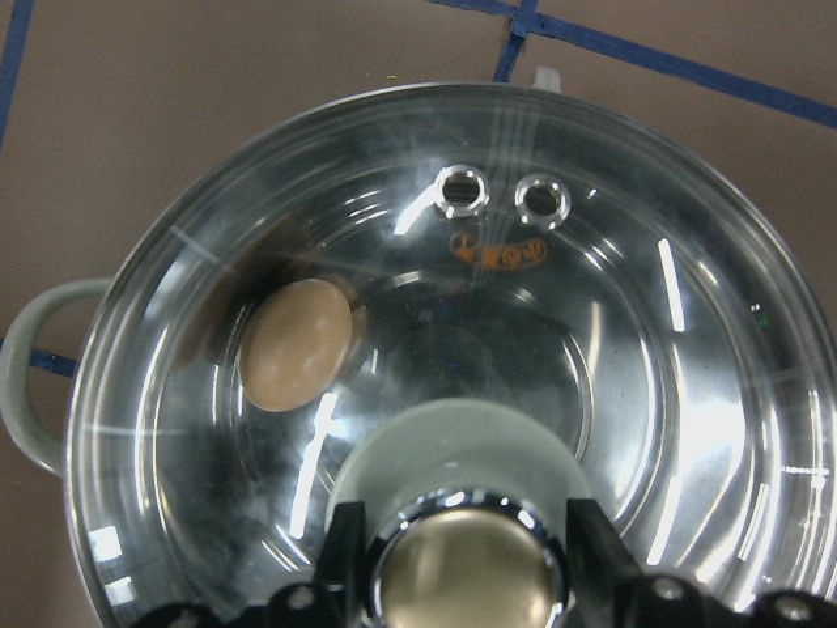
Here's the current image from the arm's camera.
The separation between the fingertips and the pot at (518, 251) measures 0.129 m.
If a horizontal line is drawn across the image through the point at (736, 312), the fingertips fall below it.
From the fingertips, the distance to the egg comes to 0.114 m.
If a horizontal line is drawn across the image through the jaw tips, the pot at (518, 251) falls above it.
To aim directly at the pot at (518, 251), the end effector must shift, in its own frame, up.
